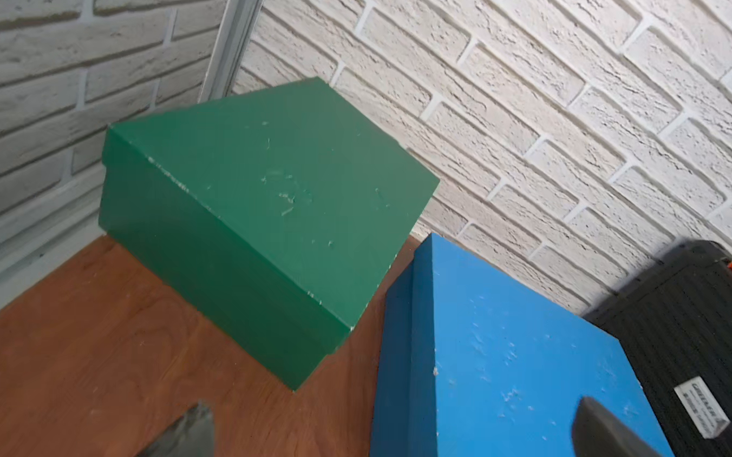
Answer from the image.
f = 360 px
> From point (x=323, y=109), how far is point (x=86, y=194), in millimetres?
281mm.
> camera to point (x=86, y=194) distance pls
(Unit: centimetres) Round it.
43cm.
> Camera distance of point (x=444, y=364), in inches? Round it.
13in.
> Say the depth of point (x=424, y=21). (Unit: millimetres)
494mm.
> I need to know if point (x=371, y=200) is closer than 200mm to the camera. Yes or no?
No.
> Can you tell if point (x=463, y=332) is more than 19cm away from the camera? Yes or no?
Yes.
